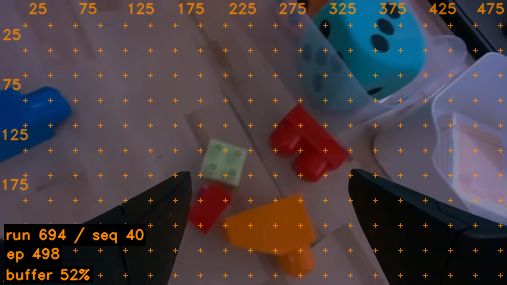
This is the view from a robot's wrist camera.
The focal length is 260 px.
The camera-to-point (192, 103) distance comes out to 0.237 metres.
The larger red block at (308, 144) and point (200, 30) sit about 0.162 metres from each other.
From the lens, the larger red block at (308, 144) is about 0.222 metres away.
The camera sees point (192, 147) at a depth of 0.224 metres.
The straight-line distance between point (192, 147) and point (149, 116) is 0.047 metres.
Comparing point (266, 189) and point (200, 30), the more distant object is point (200, 30).
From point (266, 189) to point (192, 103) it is 0.103 metres.
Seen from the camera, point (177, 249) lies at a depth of 0.090 metres.
